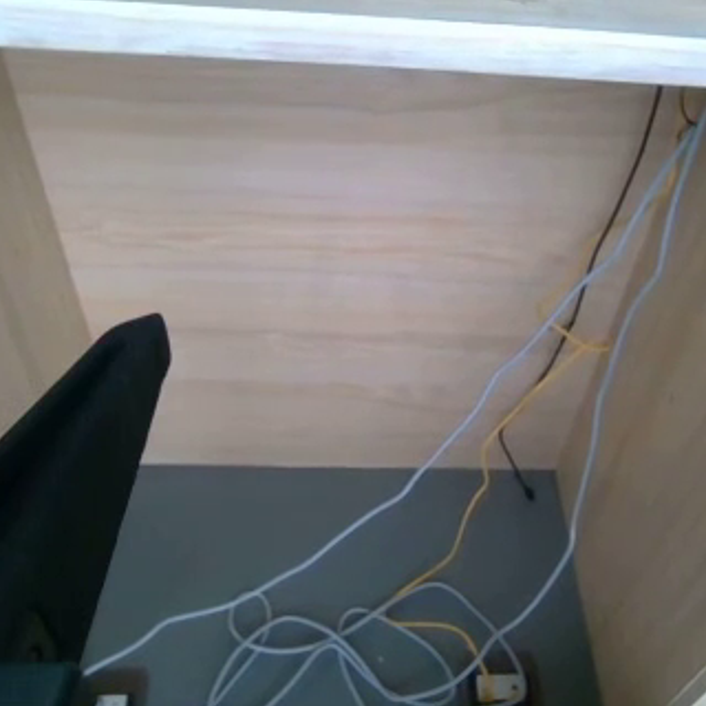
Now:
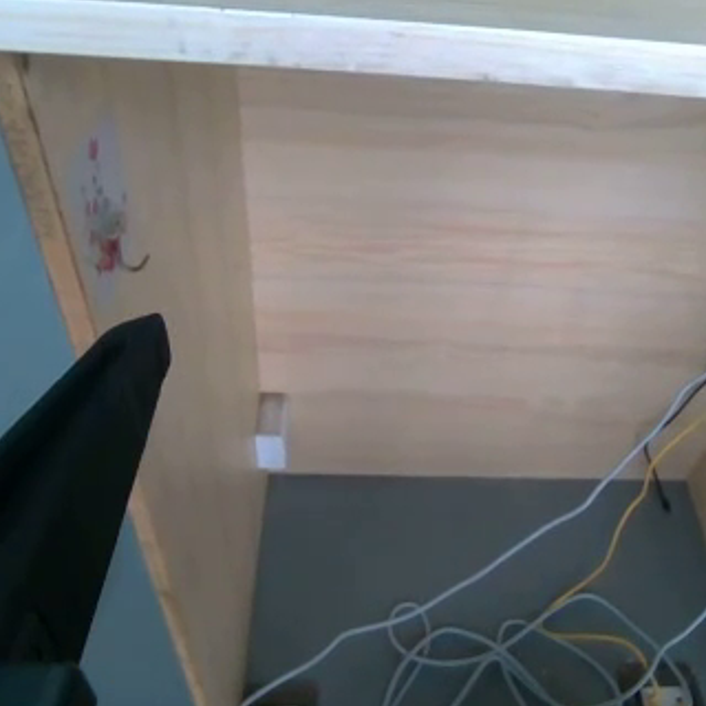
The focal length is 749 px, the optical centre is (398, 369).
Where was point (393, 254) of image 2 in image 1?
[203, 240]
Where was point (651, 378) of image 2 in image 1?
[495, 366]
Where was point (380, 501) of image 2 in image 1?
[242, 489]
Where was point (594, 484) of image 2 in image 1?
[461, 474]
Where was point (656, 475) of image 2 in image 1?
[514, 463]
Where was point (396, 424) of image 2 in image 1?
[248, 412]
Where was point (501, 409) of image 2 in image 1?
[351, 397]
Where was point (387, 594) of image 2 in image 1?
[234, 580]
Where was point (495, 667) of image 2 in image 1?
[330, 654]
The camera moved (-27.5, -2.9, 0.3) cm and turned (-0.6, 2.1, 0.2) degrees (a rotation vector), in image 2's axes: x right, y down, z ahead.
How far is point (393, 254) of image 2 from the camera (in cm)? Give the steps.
Same point in image 1: (203, 240)
Lens distortion: small
With the camera's turn undone = (203, 240) rotated by (0.6, -2.1, -0.2) degrees = (173, 231)
Parallax in x = 173 - 393 = -220 px
Pixels from centre = 173 - 398 = -225 px
Depth = (focal length × move right - pixels from centre × move ahead) / parallax = (749 × (-27.5) - (-225) × 0.3) / (-220) = (-20597.5 - (-67.5)) / (-220) = -20530 / (-220) = 93.3 cm
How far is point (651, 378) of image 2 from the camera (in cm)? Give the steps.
Same point in image 1: (495, 366)
Lens distortion: small
With the camera's turn undone = (495, 366) rotated by (0.6, -2.1, -0.2) degrees = (467, 358)
Parallax in x = 467 - 651 = -184 px
Pixels from centre = 467 - 398 = 69 px
Depth = (focal length × move right - pixels from centre × move ahead) / parallax = (749 × (-27.5) - 69 × 0.3) / (-184) = (-20597.5 - 20.7) / (-184) = -20618.2 / (-184) = 112.1 cm
